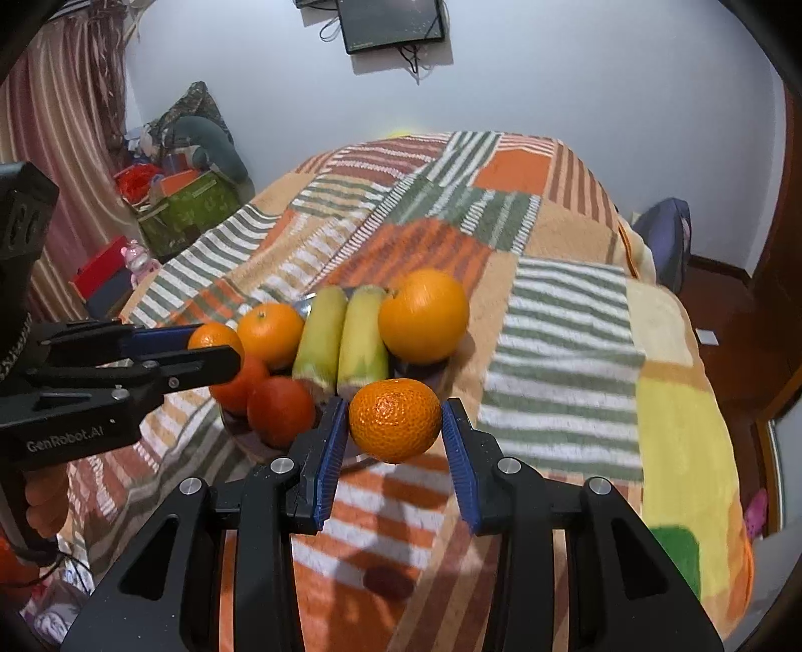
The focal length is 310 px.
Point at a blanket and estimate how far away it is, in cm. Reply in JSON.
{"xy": [562, 321], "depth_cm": 24.3}
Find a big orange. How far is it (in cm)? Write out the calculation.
Pixel: (424, 316)
Edge pixels: (395, 356), (456, 280)
Size in the image = sqrt((456 - 395)^2 + (356 - 280)^2) = 97 px
True size ≈ 6.6 cm
Depth = focal length * true size / size in the image = 310 * 6.6 / 97 = 21.1 cm
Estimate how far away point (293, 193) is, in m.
0.503
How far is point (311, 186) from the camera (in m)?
0.496
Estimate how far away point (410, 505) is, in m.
0.160
